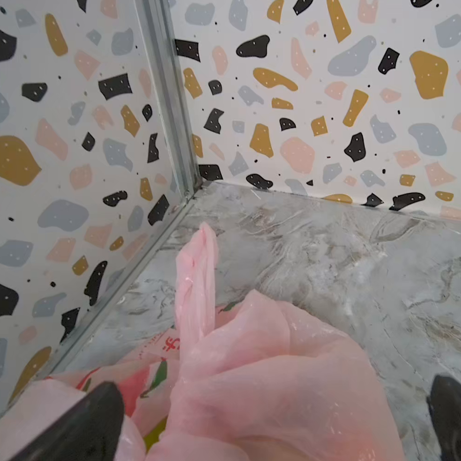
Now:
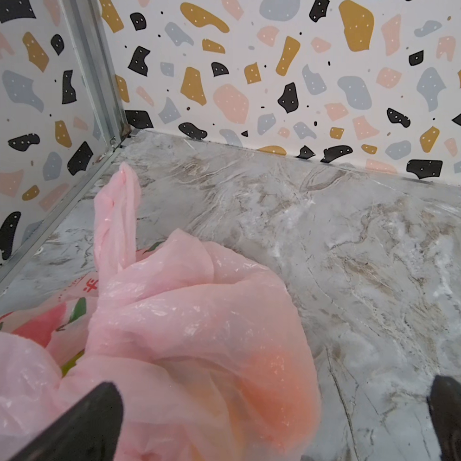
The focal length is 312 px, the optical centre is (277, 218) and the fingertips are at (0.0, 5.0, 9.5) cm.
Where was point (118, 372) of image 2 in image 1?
[200, 453]
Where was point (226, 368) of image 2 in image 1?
[309, 455]
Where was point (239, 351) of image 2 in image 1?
[322, 436]
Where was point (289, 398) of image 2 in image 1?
out of view
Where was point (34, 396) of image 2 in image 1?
out of view
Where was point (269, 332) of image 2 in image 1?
[354, 415]
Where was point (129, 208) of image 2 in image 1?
[209, 269]
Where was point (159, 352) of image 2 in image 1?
[239, 429]
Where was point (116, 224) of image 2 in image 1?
[197, 286]
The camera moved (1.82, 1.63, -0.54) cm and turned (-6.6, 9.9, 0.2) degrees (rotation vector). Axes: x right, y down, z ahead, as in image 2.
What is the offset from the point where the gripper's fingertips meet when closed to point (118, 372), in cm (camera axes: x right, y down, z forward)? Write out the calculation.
Match in image 1: (200, 453)
Lens distortion: small
Corrected for the turn = (200, 453) rotated by (6.6, -9.9, -0.2) degrees = (149, 412)
Disparity in y = 412 − 372 = 40 px
Pixels from centre = 412 − 218 = 194 px
Depth = (focal length × move down − pixels from centre × move ahead) ÷ disparity = (312 × 1.63 − 194 × (-0.54)) ÷ 40 = (508.56 − (-104.76)) ÷ 40 = 613.32 ÷ 40 = 15.3 cm
Right of the camera ≈ -7.8 cm
Down from the camera ≈ 7.0 cm
Offset = (right, down, depth) − fingertips = (-7.8, 7.0, 15.3) − (0.0, 5.0, 9.5) = (-7.8, 2.0, 5.8) cm
Would closing now pinch that exact spot? no
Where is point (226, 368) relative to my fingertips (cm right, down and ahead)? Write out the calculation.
Match in image 1: (309, 455)
Lens distortion: small, but non-square pixels can throw off triangulation
Depth ≈ 19.6 cm
Right of the camera ≈ -3.2 cm
Down from the camera ≈ 8.8 cm
Offset = (right, down, depth) − fingertips = (-3.2, 8.8, 19.6) − (0.0, 5.0, 9.5) = (-3.2, 3.8, 10.1) cm
Would closing now pinch that exact spot? no
